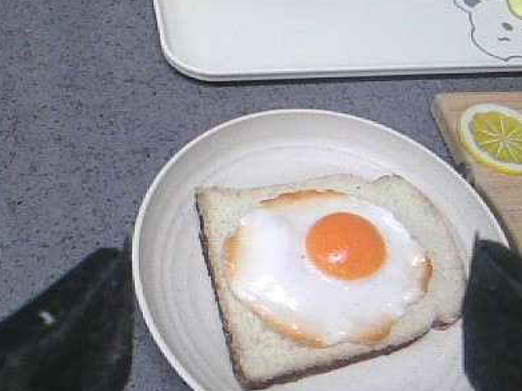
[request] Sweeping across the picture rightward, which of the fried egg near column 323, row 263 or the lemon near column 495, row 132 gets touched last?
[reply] The lemon
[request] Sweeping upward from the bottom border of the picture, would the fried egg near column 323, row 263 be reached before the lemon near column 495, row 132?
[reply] Yes
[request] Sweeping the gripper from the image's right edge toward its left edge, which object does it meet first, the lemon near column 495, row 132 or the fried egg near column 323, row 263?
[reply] The lemon
